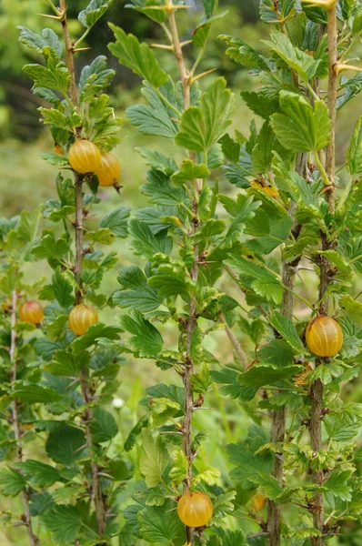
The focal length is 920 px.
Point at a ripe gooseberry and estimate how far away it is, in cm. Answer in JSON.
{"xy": [324, 337], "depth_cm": 45.8}
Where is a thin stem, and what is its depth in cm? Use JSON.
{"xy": [324, 270], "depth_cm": 47.5}
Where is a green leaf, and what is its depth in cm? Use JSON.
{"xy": [206, 119], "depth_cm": 41.9}
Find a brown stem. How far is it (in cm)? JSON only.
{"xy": [195, 278], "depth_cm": 45.9}
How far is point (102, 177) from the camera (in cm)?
56.2
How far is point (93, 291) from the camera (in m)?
0.577
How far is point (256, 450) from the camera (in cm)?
54.4
